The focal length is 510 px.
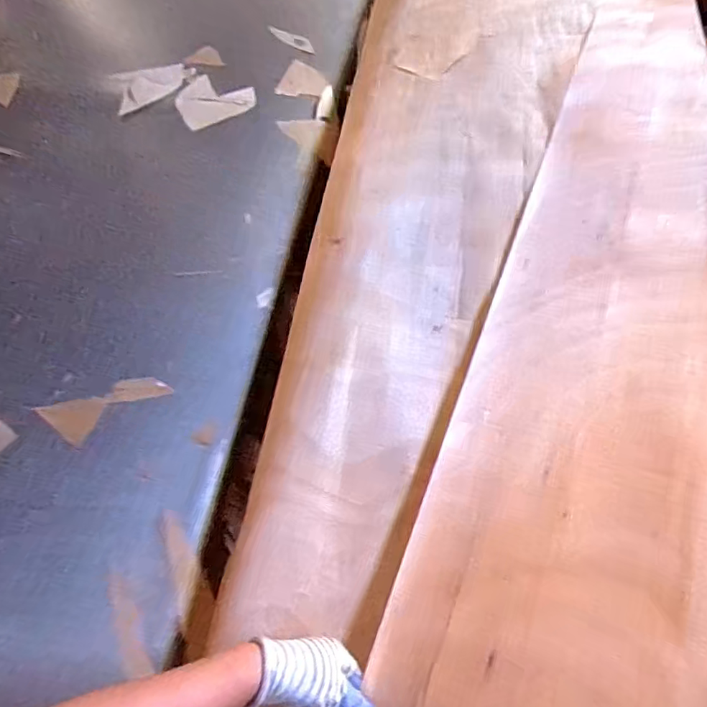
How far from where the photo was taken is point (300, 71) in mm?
1411

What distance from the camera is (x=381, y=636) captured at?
523 millimetres

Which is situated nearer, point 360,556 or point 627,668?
point 627,668

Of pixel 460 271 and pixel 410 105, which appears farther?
pixel 410 105

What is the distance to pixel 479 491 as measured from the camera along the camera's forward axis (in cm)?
57.8

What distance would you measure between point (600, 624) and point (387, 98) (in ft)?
3.35

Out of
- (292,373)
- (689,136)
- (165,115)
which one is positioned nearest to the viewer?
(292,373)

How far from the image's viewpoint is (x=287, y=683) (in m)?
0.43

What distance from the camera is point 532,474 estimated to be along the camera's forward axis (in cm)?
57.2

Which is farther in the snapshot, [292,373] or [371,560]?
[292,373]

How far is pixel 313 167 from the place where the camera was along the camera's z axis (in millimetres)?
1212

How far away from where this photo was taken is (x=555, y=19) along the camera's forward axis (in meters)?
1.13

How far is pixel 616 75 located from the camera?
3.122 feet

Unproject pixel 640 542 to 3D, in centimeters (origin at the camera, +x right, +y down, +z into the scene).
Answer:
(27.1, 17.8, 48.0)

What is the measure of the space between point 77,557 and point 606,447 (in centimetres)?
71.5

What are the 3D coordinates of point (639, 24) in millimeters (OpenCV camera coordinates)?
(603, -696, 1074)

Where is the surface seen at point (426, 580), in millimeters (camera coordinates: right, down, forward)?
(77, 241, 538)

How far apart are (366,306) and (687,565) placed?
480 mm

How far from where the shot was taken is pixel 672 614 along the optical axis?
0.43 metres

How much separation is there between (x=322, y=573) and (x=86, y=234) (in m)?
0.54

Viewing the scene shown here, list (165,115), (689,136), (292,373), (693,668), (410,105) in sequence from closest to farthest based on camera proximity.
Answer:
(693,668) < (292,373) < (689,136) < (410,105) < (165,115)

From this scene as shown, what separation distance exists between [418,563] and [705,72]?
1002 millimetres

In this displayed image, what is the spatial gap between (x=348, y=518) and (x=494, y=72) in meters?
0.94
